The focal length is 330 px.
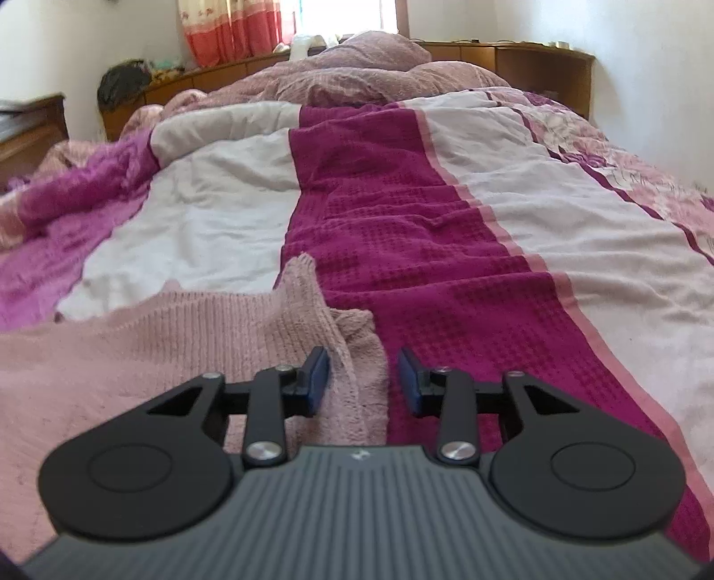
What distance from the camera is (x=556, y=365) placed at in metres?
0.155

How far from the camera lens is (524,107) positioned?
520mm

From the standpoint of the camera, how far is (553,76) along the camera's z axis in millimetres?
1475

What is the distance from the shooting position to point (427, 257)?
23.6cm

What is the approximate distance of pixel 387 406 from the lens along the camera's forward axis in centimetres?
13.6

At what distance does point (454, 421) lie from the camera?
67 millimetres

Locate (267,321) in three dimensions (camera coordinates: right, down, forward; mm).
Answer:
(-51, 24, 173)

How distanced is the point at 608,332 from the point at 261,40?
2.380m

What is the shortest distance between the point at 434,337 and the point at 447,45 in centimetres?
222.0

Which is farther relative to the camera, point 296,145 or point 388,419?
point 296,145

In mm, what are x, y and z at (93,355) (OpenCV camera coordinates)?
(-194, 57, 176)

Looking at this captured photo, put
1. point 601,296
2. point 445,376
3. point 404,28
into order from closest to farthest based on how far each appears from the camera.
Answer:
point 445,376 < point 601,296 < point 404,28

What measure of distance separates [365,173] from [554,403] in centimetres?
35.9

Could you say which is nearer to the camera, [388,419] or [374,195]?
[388,419]

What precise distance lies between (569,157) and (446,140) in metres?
0.206

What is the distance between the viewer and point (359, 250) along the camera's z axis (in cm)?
25.0

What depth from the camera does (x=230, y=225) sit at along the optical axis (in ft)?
1.085

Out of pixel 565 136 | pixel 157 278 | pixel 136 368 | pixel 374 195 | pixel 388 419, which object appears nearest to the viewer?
pixel 388 419

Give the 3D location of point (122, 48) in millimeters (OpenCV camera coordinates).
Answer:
(-1866, -1770, 1588)

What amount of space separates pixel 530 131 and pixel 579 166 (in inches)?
5.24

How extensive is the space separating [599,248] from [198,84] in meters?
2.283

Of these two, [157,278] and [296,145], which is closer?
[157,278]

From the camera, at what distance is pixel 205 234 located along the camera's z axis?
310 millimetres
